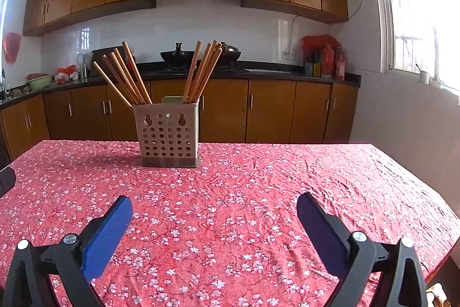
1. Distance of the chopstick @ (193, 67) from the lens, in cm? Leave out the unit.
32.7
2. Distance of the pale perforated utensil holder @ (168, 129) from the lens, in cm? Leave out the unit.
40.5
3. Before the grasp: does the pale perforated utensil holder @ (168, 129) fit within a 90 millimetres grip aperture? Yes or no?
No
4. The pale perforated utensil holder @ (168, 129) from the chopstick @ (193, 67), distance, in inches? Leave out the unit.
5.6
